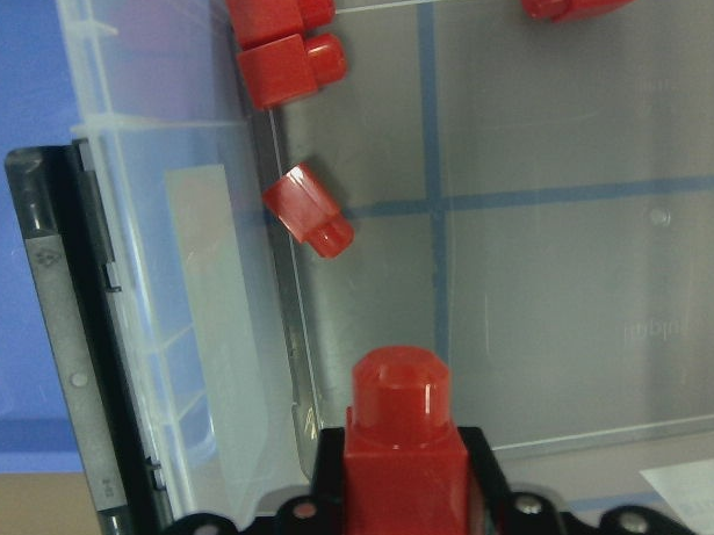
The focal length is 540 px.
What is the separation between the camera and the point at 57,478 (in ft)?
1.25

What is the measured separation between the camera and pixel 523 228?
35.4 cm

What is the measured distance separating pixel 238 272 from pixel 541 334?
8.46 inches

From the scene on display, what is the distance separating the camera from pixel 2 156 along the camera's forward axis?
0.33 metres

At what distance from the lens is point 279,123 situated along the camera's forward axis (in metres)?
0.33

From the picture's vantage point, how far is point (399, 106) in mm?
334

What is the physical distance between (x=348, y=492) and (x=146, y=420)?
10.2 cm

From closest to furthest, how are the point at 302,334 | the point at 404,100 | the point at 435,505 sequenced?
the point at 435,505, the point at 404,100, the point at 302,334

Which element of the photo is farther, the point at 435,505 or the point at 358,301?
the point at 358,301

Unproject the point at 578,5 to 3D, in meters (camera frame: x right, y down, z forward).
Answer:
(0.122, -0.145, 0.296)

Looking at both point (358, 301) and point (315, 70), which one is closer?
point (315, 70)

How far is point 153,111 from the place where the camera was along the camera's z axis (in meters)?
0.20

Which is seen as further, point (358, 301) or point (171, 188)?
point (358, 301)

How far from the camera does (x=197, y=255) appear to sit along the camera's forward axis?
0.727 ft

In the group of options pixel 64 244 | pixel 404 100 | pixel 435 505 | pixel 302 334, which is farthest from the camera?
pixel 302 334

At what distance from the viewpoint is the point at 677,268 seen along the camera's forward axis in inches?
14.34

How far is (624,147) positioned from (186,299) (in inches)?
11.39

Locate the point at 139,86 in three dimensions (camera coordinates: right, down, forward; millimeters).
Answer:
(-77, -65, 192)

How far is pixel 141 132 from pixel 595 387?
337 mm

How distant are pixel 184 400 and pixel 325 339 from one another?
168 mm

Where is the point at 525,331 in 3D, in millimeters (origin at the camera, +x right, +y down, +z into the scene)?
(115, 44, 369)

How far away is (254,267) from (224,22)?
0.463ft

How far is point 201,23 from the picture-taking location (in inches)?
10.51
